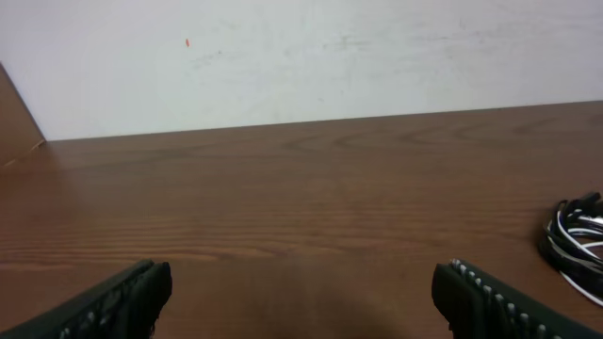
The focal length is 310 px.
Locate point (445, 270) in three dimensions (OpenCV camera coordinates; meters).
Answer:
(0.046, 0.033, 0.099)

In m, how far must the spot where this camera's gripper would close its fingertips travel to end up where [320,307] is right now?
0.19

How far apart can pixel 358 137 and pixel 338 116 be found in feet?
0.29

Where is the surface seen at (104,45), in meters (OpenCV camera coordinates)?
(-0.360, -0.224, 0.544)

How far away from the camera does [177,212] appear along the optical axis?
1.316ft

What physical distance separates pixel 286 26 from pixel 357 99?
187mm

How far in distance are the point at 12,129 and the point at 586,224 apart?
893 millimetres

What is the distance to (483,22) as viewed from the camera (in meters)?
0.53

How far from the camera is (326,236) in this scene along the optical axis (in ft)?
1.12

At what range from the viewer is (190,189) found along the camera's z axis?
1.451ft

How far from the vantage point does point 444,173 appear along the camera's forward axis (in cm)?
42.6

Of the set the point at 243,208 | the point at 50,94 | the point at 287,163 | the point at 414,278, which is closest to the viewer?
the point at 414,278

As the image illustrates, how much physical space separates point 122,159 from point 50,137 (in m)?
0.24

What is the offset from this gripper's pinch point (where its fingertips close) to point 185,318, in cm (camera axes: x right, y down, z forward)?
(-10.4, 9.8, 17.3)

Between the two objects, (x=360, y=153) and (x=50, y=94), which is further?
(x=50, y=94)

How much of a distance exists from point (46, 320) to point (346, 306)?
0.24 metres

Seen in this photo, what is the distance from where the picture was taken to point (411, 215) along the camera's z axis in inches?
14.16

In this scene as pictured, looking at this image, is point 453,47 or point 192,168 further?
point 453,47

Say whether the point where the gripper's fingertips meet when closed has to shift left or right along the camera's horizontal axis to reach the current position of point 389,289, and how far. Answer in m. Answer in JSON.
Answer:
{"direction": "right", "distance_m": 0.079}

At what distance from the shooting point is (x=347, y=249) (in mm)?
323

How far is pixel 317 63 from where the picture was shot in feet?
1.84

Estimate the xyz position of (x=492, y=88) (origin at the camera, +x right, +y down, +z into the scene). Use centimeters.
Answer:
(36.3, -15.7, 58.5)

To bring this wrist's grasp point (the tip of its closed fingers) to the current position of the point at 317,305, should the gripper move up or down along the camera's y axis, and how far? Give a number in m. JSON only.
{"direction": "down", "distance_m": 0.086}

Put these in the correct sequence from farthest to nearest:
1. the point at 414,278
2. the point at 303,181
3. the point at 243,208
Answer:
the point at 303,181, the point at 243,208, the point at 414,278

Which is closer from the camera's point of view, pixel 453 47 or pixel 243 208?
pixel 243 208

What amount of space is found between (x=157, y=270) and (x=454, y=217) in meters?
0.33

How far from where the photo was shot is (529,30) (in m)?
0.53
